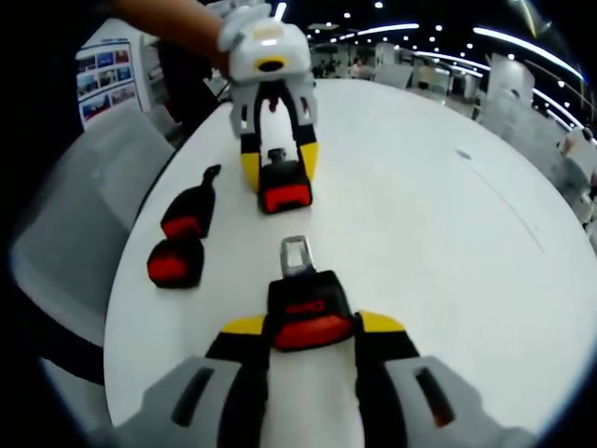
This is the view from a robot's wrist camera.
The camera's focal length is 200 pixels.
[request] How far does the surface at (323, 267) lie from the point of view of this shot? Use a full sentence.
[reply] From the viewpoint of this photo, the surface at (323, 267) is 6.1 in away.
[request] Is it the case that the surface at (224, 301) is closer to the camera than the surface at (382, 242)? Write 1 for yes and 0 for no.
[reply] 1
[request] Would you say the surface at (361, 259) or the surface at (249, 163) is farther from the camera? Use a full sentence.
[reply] Of the surface at (361, 259) and the surface at (249, 163), the camera is farther from the surface at (249, 163).
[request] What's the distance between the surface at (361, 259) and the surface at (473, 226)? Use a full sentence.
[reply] The estimated distance from the surface at (473, 226) to the surface at (361, 259) is 6.2 in.
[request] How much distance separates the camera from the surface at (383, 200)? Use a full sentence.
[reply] From the lens, the surface at (383, 200) is about 8.1 in away.
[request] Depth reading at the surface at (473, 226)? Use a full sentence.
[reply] The surface at (473, 226) lies at roughly 6.7 in from the camera.
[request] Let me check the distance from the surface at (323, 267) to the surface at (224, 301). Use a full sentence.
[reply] The distance separating the surface at (323, 267) and the surface at (224, 301) is roughly 3.3 in.
